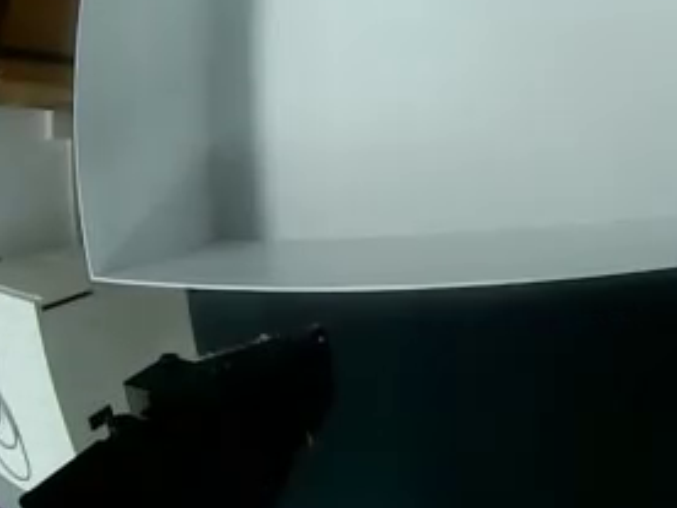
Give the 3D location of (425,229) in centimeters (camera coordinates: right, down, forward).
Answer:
(5.9, -1.7, 34.8)

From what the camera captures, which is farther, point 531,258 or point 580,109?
point 580,109

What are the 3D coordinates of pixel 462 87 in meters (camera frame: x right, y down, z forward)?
(0.079, -0.109, 0.320)

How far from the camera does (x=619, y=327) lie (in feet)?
1.044

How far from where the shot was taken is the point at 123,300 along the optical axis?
95.5cm

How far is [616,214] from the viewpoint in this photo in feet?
0.995

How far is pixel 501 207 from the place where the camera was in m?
0.328

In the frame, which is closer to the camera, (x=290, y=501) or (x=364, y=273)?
(x=364, y=273)

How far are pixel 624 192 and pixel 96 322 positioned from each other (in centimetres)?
101.0

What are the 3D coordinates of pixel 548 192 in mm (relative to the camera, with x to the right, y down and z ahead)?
(136, -39, 316)

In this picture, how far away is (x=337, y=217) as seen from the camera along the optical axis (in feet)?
1.204

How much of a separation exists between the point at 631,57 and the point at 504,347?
0.219 metres

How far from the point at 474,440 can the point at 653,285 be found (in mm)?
177

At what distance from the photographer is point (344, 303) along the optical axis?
0.380 metres

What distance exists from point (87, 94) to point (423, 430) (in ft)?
1.057

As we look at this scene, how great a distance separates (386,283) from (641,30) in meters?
0.237

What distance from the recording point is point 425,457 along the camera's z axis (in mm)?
388

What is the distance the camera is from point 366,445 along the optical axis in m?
0.402

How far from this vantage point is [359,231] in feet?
1.193

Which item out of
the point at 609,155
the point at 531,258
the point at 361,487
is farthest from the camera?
the point at 361,487

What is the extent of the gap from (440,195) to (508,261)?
10.3 cm

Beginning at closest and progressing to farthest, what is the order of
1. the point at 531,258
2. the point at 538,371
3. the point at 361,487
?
the point at 531,258
the point at 538,371
the point at 361,487

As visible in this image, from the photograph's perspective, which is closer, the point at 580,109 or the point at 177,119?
the point at 580,109
